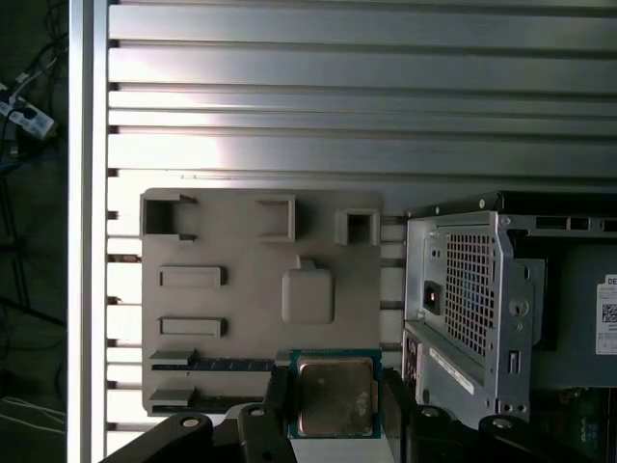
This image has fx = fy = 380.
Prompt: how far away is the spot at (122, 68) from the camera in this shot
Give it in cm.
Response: 34.9 cm or so.

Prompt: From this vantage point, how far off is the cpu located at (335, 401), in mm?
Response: About 150 mm from the camera.

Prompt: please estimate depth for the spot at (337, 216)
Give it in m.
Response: The camera is 0.326 m from the spot at (337, 216).

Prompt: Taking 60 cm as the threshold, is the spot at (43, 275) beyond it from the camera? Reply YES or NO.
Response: YES

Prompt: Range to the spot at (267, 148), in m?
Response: 0.353 m.

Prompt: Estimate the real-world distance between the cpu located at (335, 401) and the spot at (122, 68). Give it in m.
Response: Somewhere around 0.349 m.

